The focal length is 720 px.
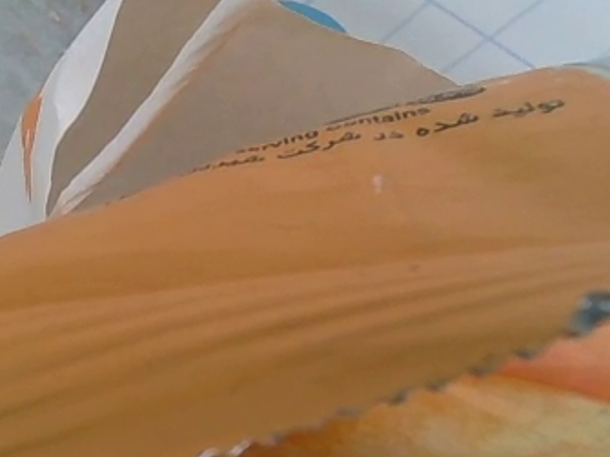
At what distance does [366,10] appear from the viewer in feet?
1.791

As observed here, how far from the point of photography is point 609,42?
57.6 centimetres

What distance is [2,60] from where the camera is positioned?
0.417m

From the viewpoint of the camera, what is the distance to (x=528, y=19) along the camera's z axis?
0.556 m

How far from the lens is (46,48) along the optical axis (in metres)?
0.442

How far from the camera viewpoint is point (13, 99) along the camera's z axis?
1.343ft

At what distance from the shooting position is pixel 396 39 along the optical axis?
0.570 metres
